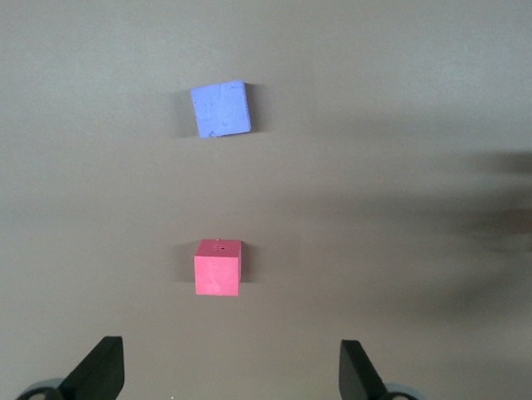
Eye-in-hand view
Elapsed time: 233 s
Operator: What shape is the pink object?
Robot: The pink object is a cube.
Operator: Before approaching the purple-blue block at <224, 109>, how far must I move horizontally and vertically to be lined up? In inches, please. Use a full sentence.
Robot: For the TCP to aim directly at the purple-blue block at <224, 109>, the required in-plane correction is 1.1 in left and 6.7 in up.
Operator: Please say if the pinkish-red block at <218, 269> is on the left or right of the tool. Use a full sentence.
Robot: Relative to the end effector, the pinkish-red block at <218, 269> falls on the left.
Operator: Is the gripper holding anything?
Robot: No, the gripper isn't holding or touching anything.
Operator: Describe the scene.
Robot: A blue block and a pink block sit apart on a plain grey surface, with soft shadows beside them. Two black gripper fingers show at the bottom edge, and a blurry dark shadow lies on the right.
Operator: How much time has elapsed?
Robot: 233 s
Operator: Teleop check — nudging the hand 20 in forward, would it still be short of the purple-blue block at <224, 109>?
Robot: No
